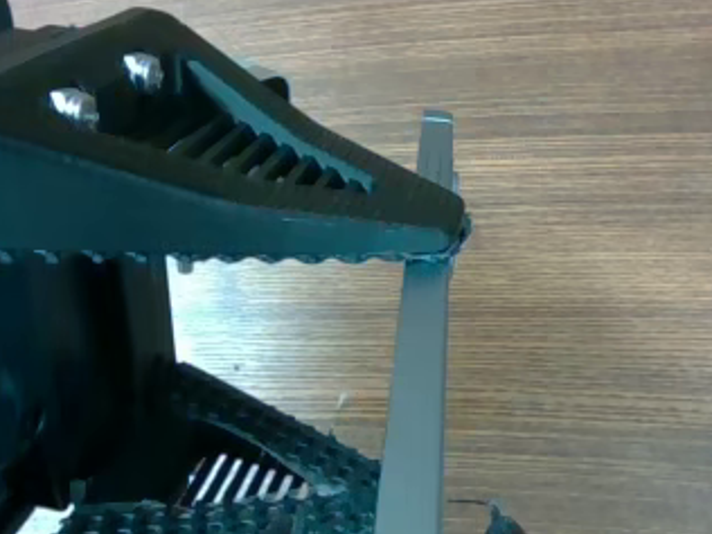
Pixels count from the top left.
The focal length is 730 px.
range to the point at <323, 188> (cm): 12.4
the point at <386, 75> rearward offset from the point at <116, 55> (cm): 29.3
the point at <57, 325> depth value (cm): 15.3
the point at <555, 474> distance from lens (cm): 33.8
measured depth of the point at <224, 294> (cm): 40.5
